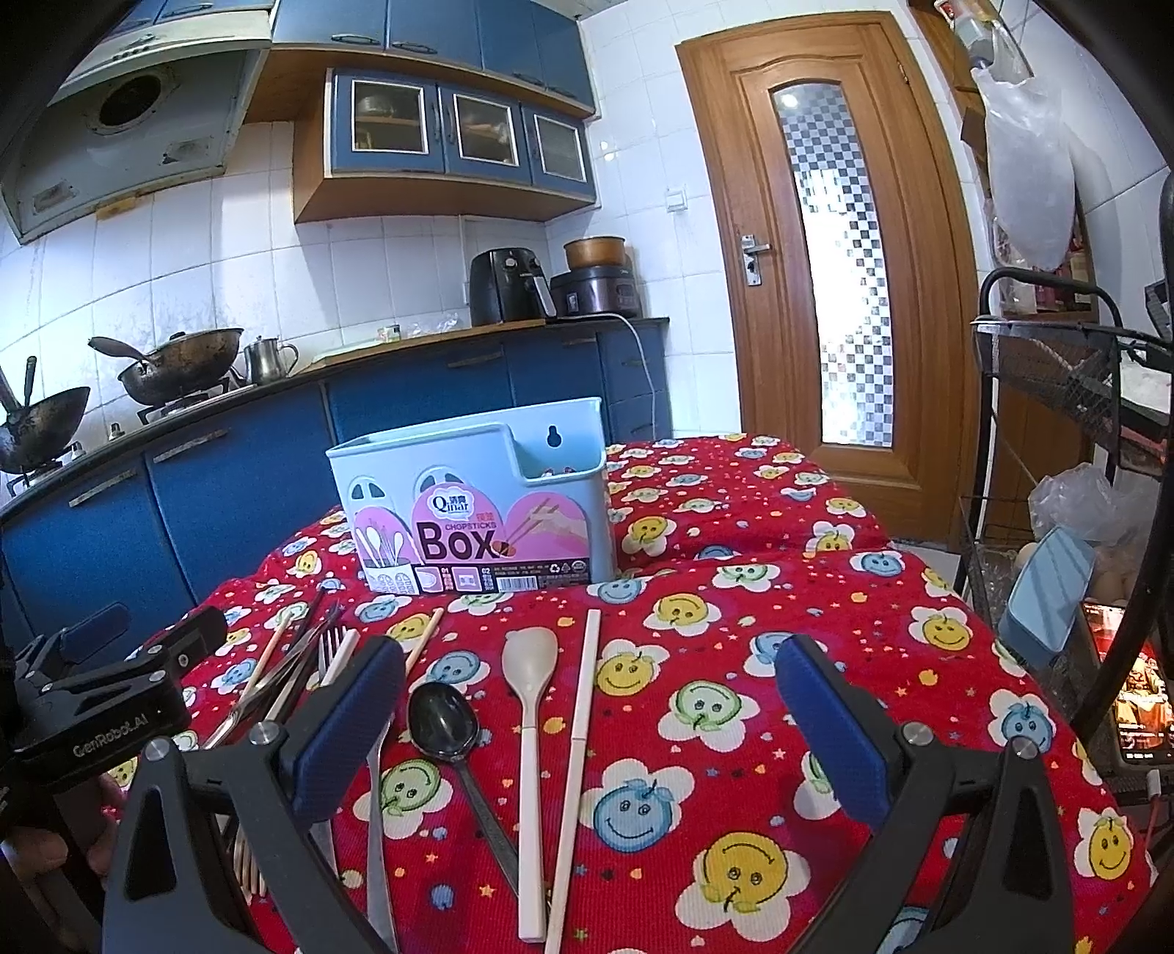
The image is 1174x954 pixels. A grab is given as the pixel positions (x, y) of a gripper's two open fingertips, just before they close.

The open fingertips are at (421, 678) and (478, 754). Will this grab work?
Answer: No

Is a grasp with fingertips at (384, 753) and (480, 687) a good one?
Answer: Yes

